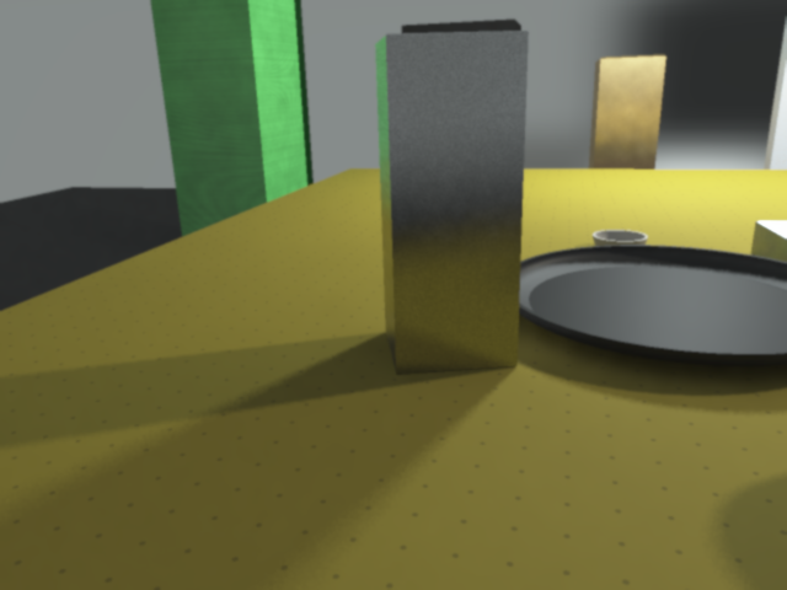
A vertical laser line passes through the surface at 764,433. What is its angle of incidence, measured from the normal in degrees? 0
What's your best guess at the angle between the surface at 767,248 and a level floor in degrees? 90
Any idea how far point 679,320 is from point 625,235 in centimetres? 24
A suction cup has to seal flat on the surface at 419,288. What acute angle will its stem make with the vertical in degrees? 90
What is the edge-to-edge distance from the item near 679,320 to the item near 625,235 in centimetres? 4
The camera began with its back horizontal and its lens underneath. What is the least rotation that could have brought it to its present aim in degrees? 72
